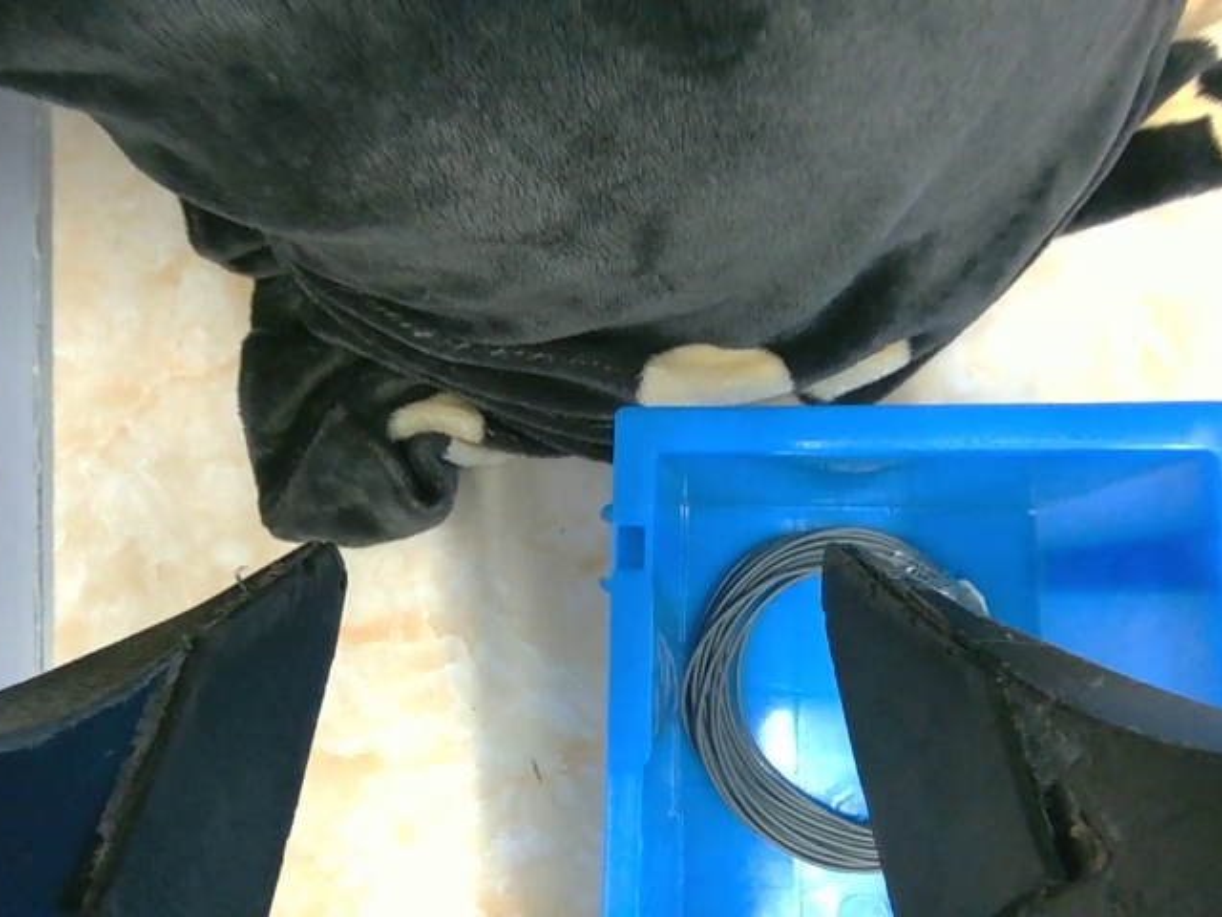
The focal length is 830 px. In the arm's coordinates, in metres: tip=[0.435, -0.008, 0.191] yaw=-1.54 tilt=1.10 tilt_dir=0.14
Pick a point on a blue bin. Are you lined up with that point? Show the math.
Blue bin: at (1087, 507)
Where the gripper would land if lowered straight down: (633, 587)
Offset right in the image ≈ 0.133 m
Offset up in the image ≈ 0.027 m
Image right, in the arm's axes = (cos(yaw), sin(yaw)) = (cos(-1.54), sin(-1.54)) = (0.031, -1.000)
Image up, in the arm's axes = (-sin(yaw), cos(yaw)) = (1.000, 0.031)
Move = offset right × image right + offset up × image up = 0.133 × (0.031, -1.000) + 0.027 × (1.000, 0.031) = (0.031, -0.132) m
New position = tip + move = (0.435, -0.008) + (0.031, -0.132) = (0.466, -0.140) m
Length of the move = √(0.031² + (-0.132)²) = 0.136 m
Lined up (within 0.02 m)? 0.136 ≥ 0.02, so no
